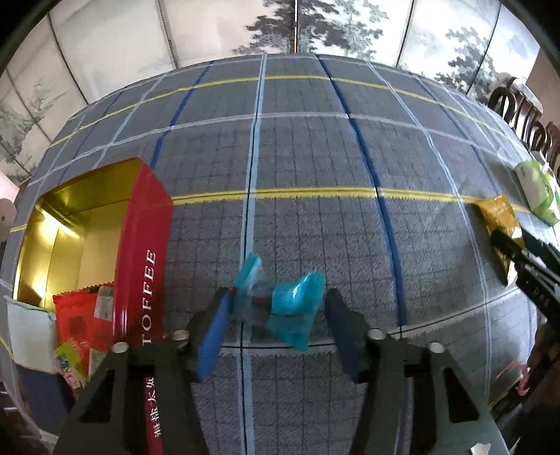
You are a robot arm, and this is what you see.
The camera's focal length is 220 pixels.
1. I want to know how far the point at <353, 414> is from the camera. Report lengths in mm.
95 mm
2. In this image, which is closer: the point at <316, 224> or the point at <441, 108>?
the point at <316, 224>
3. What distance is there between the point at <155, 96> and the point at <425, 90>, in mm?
487 mm
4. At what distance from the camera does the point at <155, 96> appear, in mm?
253 mm
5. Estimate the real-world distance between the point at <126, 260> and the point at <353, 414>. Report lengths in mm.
160 mm
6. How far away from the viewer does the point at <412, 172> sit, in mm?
172 mm
